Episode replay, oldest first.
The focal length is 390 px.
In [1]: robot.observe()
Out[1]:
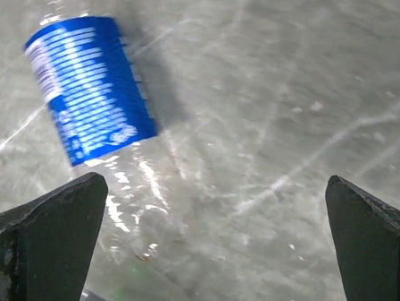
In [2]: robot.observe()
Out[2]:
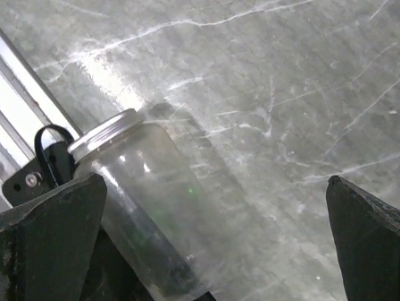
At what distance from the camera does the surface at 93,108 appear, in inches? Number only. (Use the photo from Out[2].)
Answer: 12.2
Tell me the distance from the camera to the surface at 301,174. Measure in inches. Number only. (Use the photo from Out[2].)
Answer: 11.5
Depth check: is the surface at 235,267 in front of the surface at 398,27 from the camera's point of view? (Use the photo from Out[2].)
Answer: No
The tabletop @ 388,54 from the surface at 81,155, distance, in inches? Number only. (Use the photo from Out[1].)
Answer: 7.9
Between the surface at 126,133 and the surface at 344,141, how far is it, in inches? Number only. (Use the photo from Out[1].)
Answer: 5.7
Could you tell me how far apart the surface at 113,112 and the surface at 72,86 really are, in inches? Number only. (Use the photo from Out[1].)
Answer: 1.0
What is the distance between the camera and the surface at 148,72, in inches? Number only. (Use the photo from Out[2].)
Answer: 11.6
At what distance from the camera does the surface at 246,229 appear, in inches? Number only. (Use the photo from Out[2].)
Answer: 12.2
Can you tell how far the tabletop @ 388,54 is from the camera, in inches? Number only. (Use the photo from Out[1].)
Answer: 9.4
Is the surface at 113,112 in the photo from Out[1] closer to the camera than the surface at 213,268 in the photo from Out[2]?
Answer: Yes
